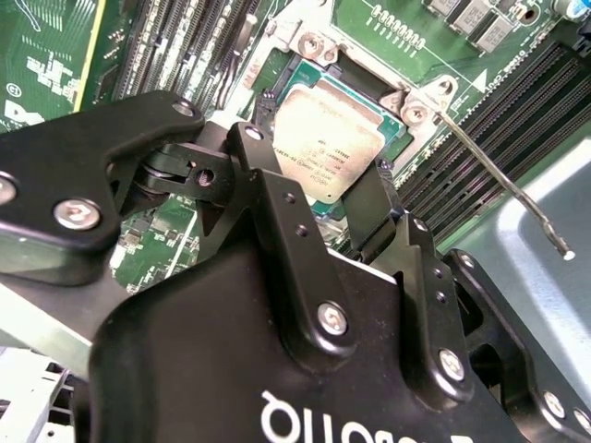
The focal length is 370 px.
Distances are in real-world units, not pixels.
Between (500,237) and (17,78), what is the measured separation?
8.23 inches

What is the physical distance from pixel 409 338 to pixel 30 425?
0.229m

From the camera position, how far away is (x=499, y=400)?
0.302 ft

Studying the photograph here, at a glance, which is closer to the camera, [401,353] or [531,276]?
[401,353]

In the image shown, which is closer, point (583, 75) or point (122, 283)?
point (583, 75)

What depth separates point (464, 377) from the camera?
7.4cm

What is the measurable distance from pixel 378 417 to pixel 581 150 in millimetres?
147

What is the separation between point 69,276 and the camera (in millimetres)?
62

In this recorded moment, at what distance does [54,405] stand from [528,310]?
23.2 centimetres

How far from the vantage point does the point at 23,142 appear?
69mm

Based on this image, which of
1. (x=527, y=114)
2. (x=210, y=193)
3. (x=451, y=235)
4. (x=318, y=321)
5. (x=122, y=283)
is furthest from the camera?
(x=122, y=283)

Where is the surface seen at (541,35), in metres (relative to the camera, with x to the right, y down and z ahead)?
(0.084, -0.062, 0.122)

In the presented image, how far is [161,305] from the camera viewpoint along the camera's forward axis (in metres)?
0.061

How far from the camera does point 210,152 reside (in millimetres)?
110

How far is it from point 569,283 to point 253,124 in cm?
12.8

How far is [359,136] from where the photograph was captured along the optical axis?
0.139 m

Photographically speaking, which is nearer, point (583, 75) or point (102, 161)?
point (102, 161)

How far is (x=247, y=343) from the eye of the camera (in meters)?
0.063

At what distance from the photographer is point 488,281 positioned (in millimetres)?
117

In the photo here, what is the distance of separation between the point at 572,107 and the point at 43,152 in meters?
0.170

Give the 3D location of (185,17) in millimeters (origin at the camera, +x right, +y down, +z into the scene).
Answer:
(-36, -67, 120)

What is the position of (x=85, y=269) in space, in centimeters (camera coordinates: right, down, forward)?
(-3.6, 0.8, 6.2)

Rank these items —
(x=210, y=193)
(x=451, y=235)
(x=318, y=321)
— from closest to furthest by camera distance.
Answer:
(x=318, y=321)
(x=210, y=193)
(x=451, y=235)
